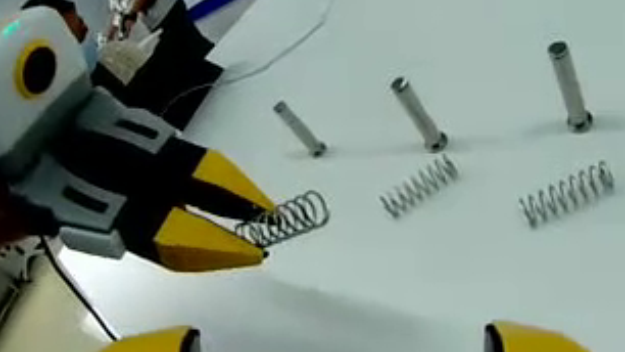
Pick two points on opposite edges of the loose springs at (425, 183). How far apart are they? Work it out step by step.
True size ≈ 5.3 cm
Endpoints: (386, 211), (453, 164)
Size in the image = sqrt((453 - 386)^2 + (211 - 164)^2) = 82 px
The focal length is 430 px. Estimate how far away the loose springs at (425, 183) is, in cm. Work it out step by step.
Distance = focal length * true size / size in the image = 430 * 5.3 / 82 = 27.8 cm
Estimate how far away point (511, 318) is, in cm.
18.1
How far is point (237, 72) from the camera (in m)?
0.691
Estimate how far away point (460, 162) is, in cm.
27.5
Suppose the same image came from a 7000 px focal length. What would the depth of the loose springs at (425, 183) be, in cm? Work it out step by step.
Distance = focal length * true size / size in the image = 7000 * 5.3 / 82 = 452.4 cm
